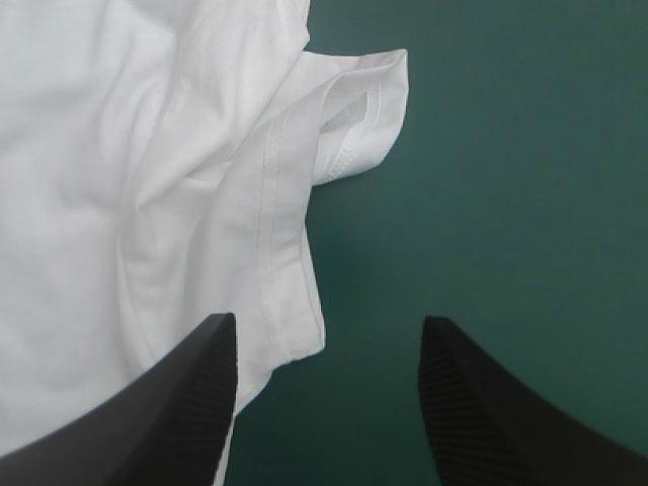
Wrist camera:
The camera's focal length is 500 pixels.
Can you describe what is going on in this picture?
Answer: A crumpled white piece of cloth with stitched hems lies on a plain dark green surface, covering the left side of the view. Two black gripper fingers reach in from the bottom edge, spaced apart, with the tip of the left one over the cloth.
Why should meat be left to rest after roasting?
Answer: Resting lets the juices settle back through the meat, so less runs out when it is carved.
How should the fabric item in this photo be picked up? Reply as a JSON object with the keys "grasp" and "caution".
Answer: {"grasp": "pinch a raised fold or a loose edge between the fingertips", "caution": "lift slowly, since the soft cloth can slip or bunch up"}
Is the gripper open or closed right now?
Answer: It is open.
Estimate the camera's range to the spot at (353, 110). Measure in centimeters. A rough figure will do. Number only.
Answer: 24
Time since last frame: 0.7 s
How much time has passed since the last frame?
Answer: It has been 0.7 s since the last frame.
